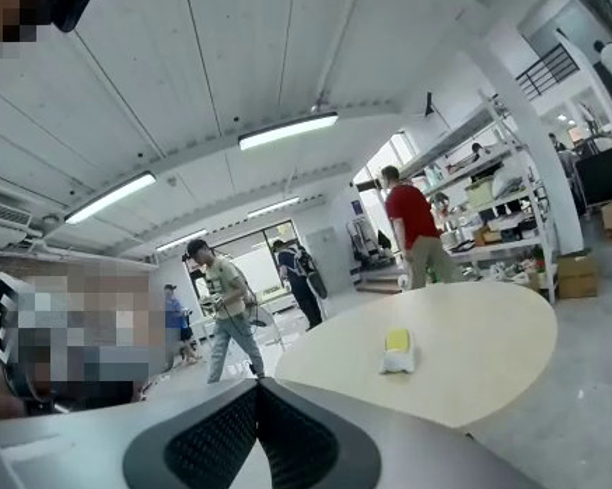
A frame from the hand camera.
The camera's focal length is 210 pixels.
Could you estimate how far the soap at (x=398, y=349) is from the camera? Tell me briefly.
Answer:
Roughly 0.52 m from the viewpoint.
Estimate the camera's range to point (x=296, y=264). Tell me briefly.
Answer:
Close to 3.35 m.
Camera-to-point (x=315, y=338) range? Answer in a sentence.
Answer:
I'd say 0.96 m.
Which of point (x=143, y=234) and point (x=244, y=83) is the camera farther from? Answer in a sentence.
Answer:
Point (x=143, y=234) is the farther one.
Compare the depth of point (x=121, y=146) and point (x=457, y=251). Which is farther? Answer in a sentence.
Answer:
Point (x=457, y=251) is farther.
How far does the camera sit from point (x=383, y=303)? Tell me briefly.
Answer:
Maybe 1.18 m.
Estimate how far the soap at (x=398, y=349) lies from point (x=296, y=264) in the physical scene. Answer in a sentence.
Answer:
The distance is about 2.85 m.
Measure point (x=383, y=303) to point (x=244, y=83), straight line. Tell me briefly.
Answer:
approx 2.24 m
